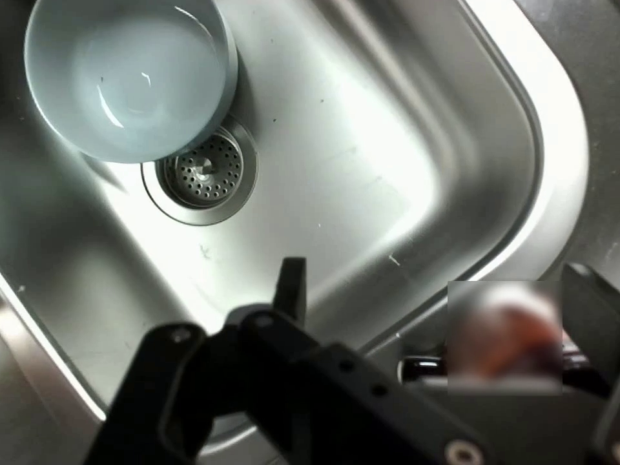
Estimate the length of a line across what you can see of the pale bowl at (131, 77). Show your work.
True span ≈ 17.4 cm
Edge pixels: (27, 82), (236, 82)
Span in the image = 236 − 27 = 209 px
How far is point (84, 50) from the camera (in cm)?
44.8
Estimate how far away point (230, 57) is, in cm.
40.7
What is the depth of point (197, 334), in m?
0.109
